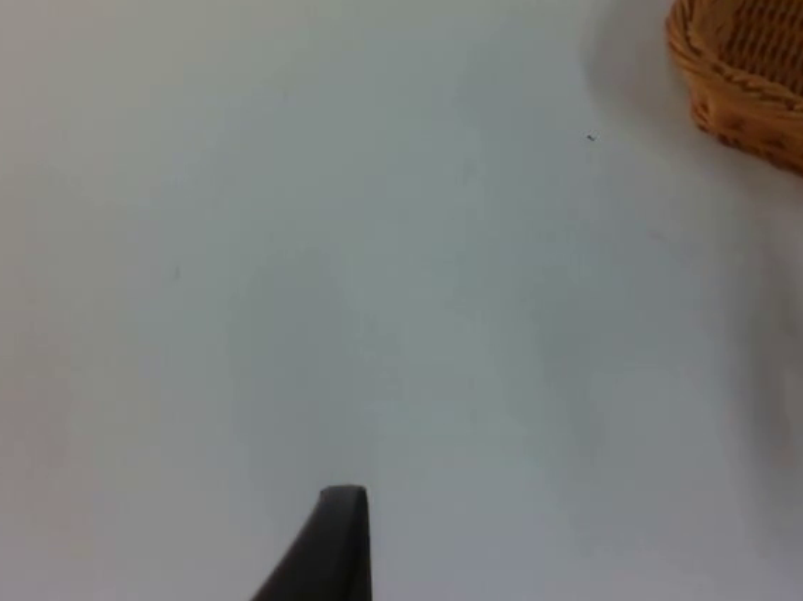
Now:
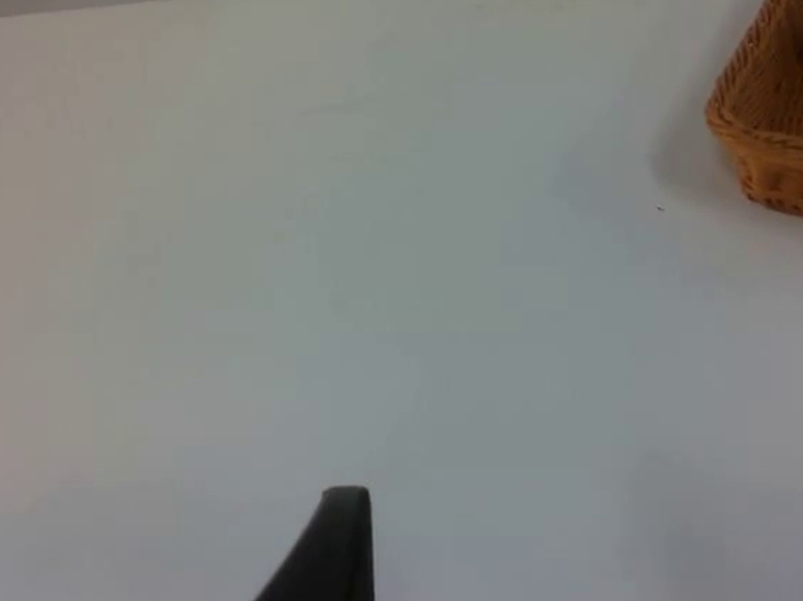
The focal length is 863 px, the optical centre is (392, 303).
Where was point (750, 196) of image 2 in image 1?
[701, 126]
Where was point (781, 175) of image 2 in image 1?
[746, 119]
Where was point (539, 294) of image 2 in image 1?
[440, 264]
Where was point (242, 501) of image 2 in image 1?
[62, 573]
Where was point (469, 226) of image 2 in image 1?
[354, 156]
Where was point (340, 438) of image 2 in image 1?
[188, 478]
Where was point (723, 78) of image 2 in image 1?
out of view
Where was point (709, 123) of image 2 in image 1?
[670, 46]
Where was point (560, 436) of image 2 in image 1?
[459, 471]
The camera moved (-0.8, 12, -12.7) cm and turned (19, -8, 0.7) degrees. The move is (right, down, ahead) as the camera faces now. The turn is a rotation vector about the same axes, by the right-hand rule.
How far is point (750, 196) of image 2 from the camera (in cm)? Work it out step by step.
In image 1: (701, 126)
Lens distortion: small
With the camera's turn undone = (701, 126) rotated by (-19, 8, -0.7) degrees = (840, 409)
Parallax in y = 409 − 196 = 213 px
Pixels from centre = 409 − 303 = 106 px
Depth = (focal length × move down − pixels from centre × move ahead) ÷ parallax = (863 × 12 − 106 × (-12.7)) ÷ 213 = (10356 − (-1346.2)) ÷ 213 = 11702.2 ÷ 213 = 54.9 cm
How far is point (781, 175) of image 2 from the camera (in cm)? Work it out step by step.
In image 1: (746, 119)
Lens distortion: small
With the camera's turn undone = (746, 119) rotated by (-19, 8, -0.7) degrees = (889, 401)
Parallax in y = 401 − 175 = 226 px
Pixels from centre = 401 − 303 = 98 px
Depth = (focal length × move down − pixels from centre × move ahead) ÷ parallax = (863 × 12 − 98 × (-12.7)) ÷ 226 = (10356 − (-1244.6)) ÷ 226 = 11600.6 ÷ 226 = 51.3 cm
